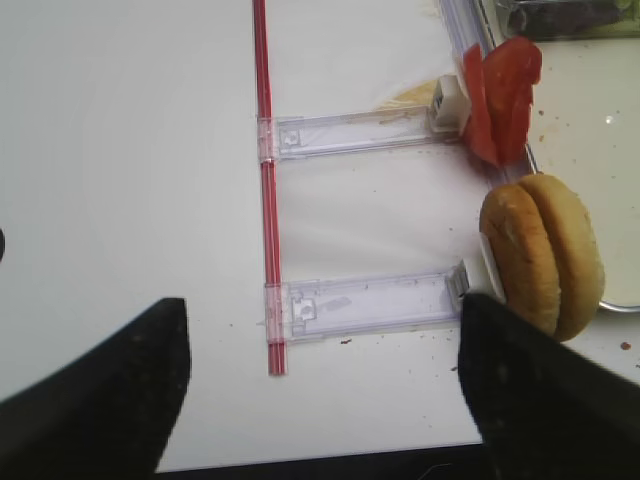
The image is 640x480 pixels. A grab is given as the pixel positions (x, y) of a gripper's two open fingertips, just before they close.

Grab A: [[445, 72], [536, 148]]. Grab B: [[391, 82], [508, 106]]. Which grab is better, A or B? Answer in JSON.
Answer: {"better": "A", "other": "finger_hits_object"}

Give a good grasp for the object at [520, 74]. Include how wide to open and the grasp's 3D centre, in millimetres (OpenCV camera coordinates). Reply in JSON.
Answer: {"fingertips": [[423, 81], [539, 120]], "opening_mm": 84, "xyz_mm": [112, -82, 348]}

